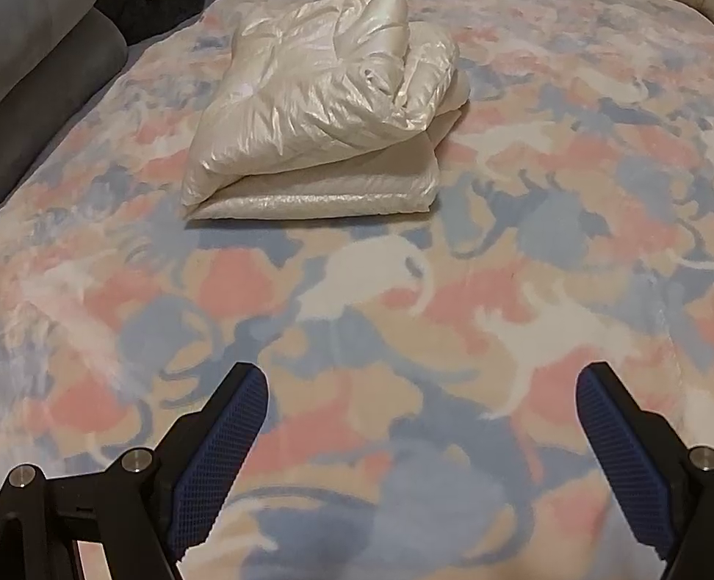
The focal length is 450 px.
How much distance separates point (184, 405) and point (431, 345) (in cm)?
27.5

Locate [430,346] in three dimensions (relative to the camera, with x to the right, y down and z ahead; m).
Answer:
(0.075, 0.058, 0.462)

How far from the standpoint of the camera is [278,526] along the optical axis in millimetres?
364

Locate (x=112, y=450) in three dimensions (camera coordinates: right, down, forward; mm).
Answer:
(-275, 181, 431)

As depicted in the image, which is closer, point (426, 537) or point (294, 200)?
point (426, 537)

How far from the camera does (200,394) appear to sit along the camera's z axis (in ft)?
1.547

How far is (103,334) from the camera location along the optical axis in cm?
53.7

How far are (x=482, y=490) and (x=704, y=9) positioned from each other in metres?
1.786

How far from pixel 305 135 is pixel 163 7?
1377 millimetres

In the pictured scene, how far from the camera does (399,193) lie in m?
0.555

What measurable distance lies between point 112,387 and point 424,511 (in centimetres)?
37.7

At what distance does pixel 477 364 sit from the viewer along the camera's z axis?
44.3cm

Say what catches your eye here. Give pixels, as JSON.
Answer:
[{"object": "white puffy jacket", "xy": [324, 106]}]

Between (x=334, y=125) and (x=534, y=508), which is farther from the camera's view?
(x=334, y=125)

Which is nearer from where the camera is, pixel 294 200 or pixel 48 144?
pixel 294 200

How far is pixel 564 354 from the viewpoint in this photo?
437 mm

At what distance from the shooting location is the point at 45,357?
1.679 ft

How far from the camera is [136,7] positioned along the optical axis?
1.268 m
